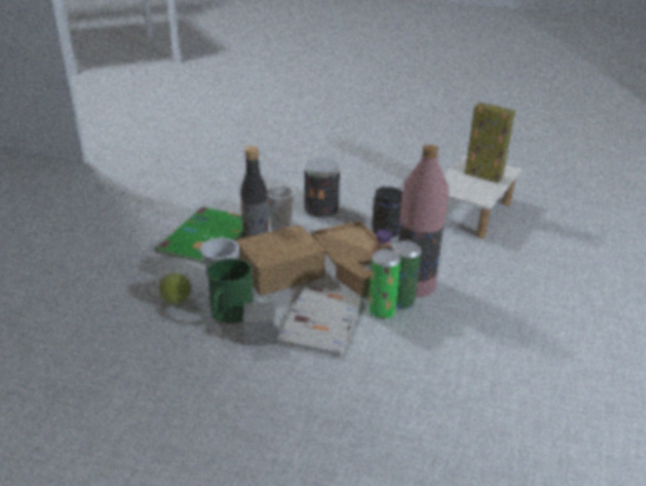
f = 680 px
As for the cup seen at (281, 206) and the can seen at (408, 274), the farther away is the cup.
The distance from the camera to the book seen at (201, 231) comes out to 157 centimetres.
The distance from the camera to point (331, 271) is 146 centimetres.
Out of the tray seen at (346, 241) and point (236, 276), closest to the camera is point (236, 276).
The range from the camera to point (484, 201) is 154 centimetres.
